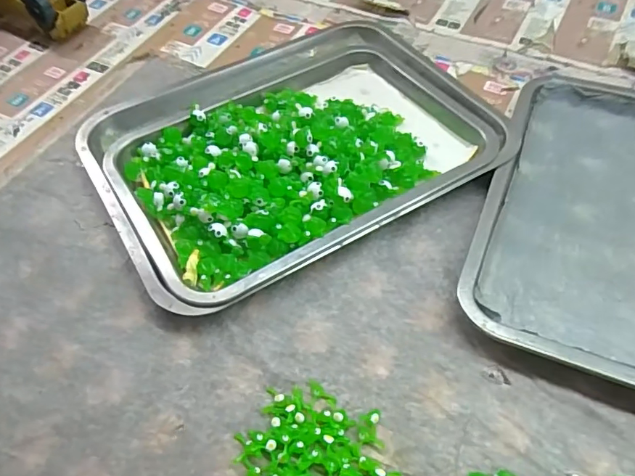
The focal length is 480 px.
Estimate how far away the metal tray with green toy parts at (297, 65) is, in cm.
44.6
